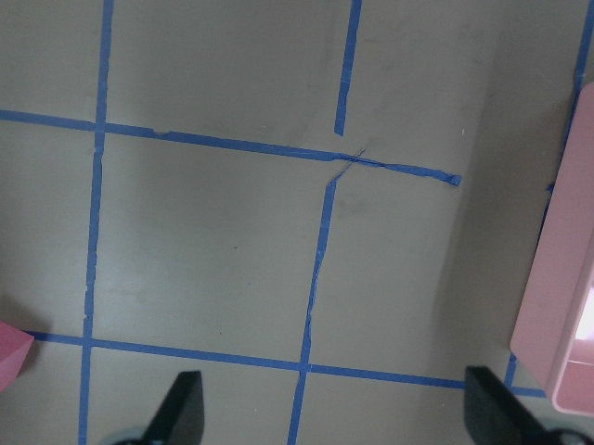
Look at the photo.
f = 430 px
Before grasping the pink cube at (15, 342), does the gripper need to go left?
yes
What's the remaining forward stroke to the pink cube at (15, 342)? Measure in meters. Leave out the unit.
0.276
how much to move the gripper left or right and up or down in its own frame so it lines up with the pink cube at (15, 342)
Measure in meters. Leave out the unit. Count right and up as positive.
-0.311, -0.096
